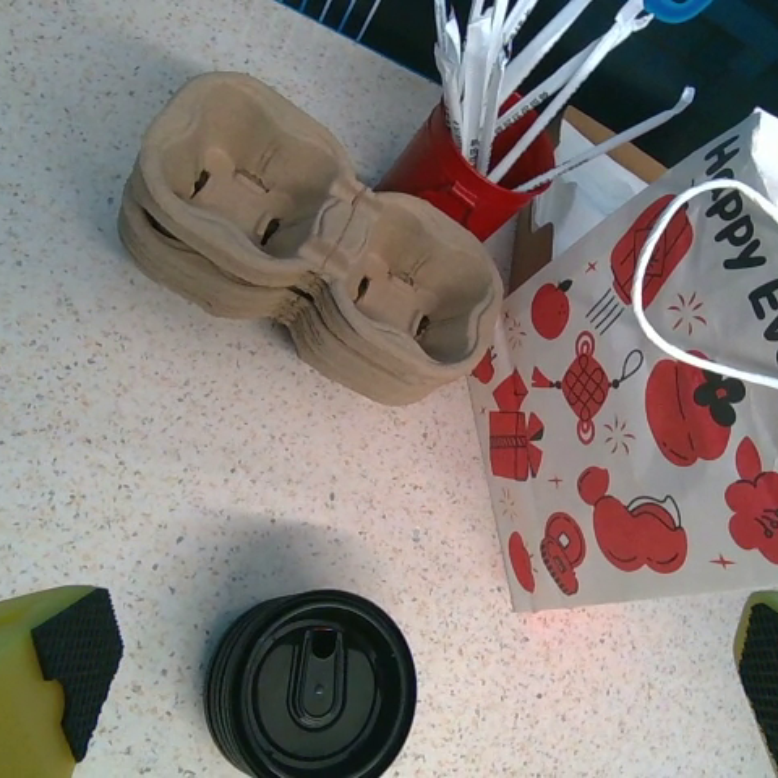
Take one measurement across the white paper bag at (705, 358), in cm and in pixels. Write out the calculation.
Physical size ≈ 20.8 cm
Endpoints: (685, 160), (729, 589)
Size in pixels = √((729 - 685)² + (589 - 160)²) = 431 px
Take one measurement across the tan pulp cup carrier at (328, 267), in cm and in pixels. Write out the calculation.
Physical size ≈ 20.6 cm
Endpoints: (144, 135), (470, 368)
Size in pixels = √((470 - 144)² + (368 - 135)²) = 401 px
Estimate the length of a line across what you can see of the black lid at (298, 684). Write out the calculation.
Physical size ≈ 10.0 cm
Endpoints: (208, 684), (415, 684)
Size in pixels = 415 - 208 = 207 px
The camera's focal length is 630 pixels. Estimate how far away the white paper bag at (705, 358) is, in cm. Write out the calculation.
Distance = focal length × physical size / size in pixels = 630 × 20.8 / 431 = 30.4 cm
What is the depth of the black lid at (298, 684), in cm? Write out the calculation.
Distance = focal length × physical size / size in pixels = 630 × 10.0 / 207 = 30.4 cm
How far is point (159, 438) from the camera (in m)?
0.363
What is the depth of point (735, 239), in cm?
28.0
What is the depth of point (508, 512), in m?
0.443
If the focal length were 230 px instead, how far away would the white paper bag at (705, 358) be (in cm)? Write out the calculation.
Distance = focal length × physical size / size in pixels = 230 × 20.8 / 431 = 11.1 cm
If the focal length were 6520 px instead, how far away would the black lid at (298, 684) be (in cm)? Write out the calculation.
Distance = focal length × physical size / size in pixels = 6520 × 10.0 / 207 = 315.0 cm
